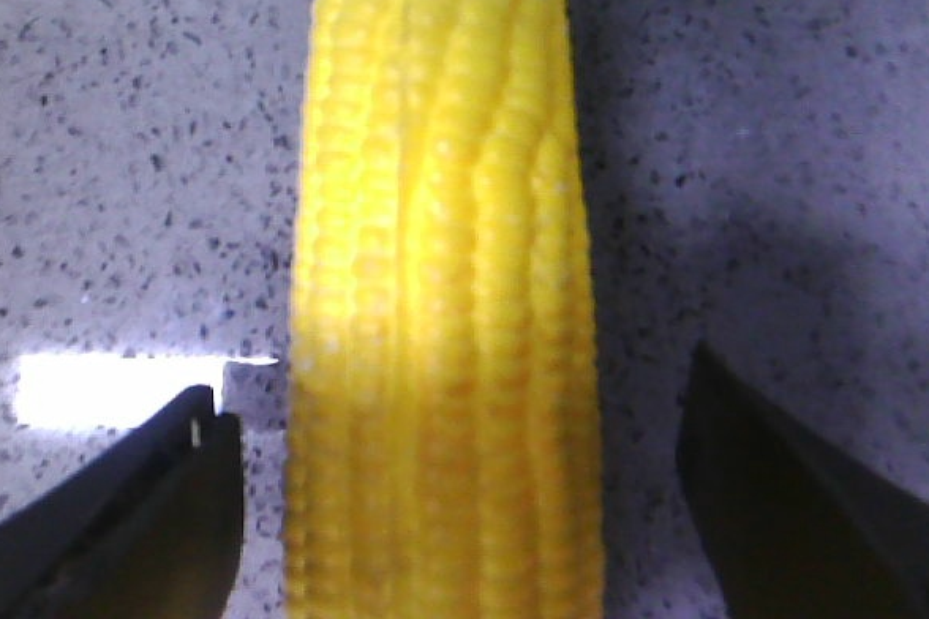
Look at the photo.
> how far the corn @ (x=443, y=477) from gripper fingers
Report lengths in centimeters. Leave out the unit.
1.2
